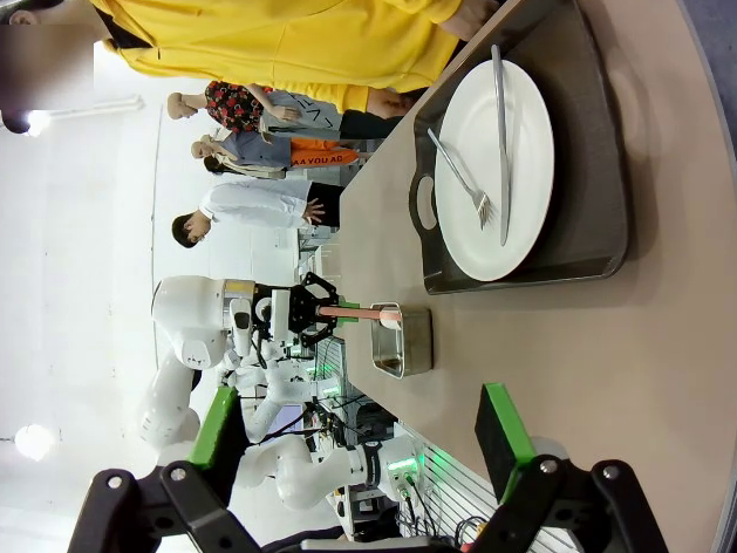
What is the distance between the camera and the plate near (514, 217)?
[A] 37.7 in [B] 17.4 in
B
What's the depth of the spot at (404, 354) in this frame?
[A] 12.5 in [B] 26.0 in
B
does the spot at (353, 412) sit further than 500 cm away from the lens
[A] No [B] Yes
A
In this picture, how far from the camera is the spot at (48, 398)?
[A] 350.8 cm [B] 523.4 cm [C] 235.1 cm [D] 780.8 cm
A
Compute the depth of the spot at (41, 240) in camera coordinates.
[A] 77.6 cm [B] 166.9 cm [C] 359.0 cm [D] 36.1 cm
C
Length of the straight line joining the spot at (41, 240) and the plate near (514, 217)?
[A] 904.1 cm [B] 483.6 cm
B
